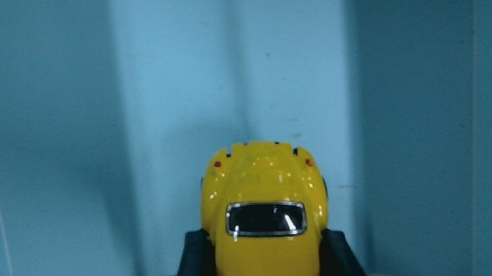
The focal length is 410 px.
In the wrist camera view, aligning the jaws with the yellow beetle car at (x=264, y=190) takes a move of 1mm left and 31mm up.
The distance from the camera to the yellow beetle car at (x=264, y=190) is 142mm.
